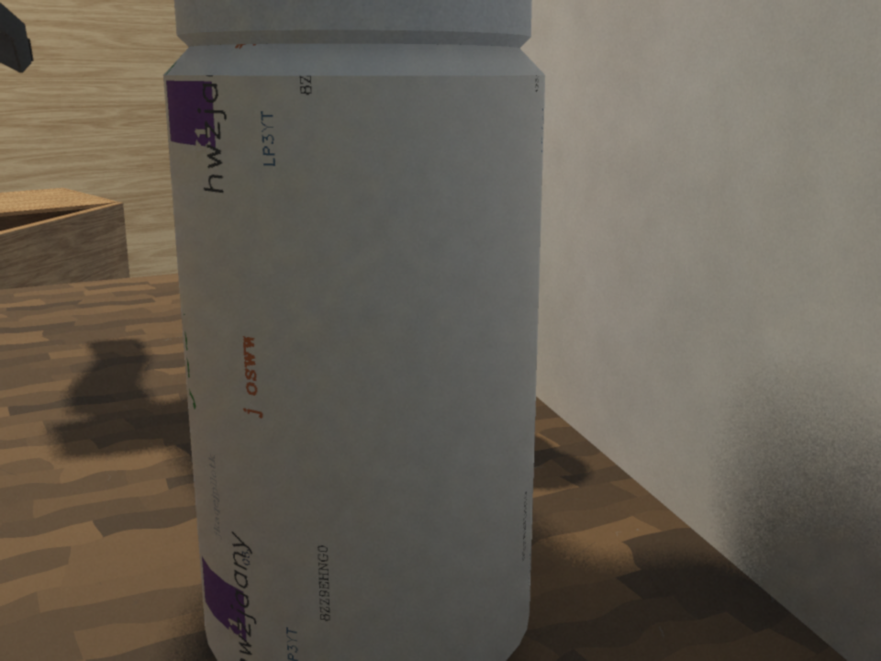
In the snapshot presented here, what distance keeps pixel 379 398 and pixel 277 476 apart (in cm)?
2.4

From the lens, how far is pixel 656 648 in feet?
0.680

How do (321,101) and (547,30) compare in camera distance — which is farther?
(547,30)

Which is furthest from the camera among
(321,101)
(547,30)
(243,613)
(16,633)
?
(547,30)

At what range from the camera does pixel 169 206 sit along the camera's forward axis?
3.624 metres

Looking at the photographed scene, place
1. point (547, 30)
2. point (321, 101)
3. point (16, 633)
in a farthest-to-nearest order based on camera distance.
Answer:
point (547, 30) → point (16, 633) → point (321, 101)

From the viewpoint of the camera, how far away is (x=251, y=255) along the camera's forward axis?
0.158 metres

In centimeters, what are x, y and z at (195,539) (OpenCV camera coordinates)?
(-6.7, 5.7, 25.5)

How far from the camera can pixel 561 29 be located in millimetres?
320

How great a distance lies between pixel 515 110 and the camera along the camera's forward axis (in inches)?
6.41

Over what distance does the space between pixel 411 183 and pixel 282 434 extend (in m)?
0.050

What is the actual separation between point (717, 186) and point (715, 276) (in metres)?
0.023

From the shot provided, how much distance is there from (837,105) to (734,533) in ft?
0.363

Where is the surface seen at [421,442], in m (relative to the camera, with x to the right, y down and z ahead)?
(-0.003, 0.020, 0.166)

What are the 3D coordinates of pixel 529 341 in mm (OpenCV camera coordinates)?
(18, 2, 182)

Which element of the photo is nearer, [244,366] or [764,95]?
[244,366]

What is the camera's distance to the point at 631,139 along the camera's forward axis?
0.278 metres

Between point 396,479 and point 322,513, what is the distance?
1.5 centimetres

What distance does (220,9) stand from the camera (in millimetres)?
153

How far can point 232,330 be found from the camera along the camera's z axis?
0.540 feet

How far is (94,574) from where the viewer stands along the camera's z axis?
0.238m

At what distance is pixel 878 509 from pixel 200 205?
146 mm

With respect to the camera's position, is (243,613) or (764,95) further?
(764,95)
